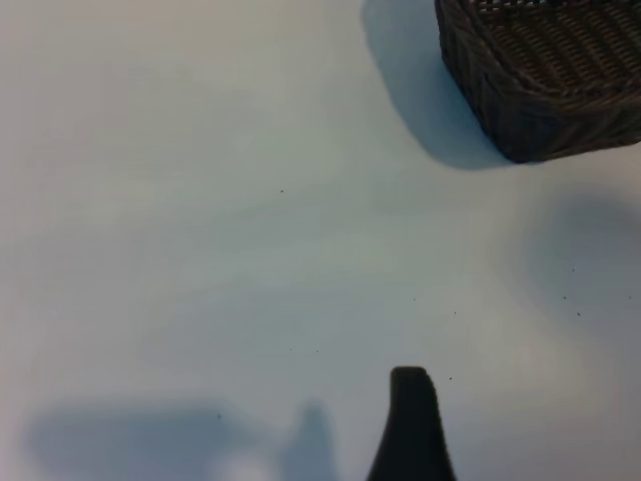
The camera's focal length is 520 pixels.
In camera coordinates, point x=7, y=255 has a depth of 38cm.
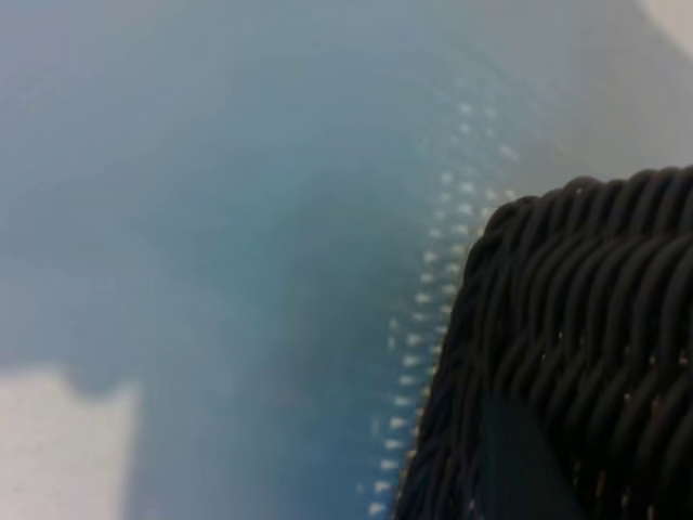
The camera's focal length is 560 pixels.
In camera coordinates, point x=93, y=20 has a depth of 12cm.
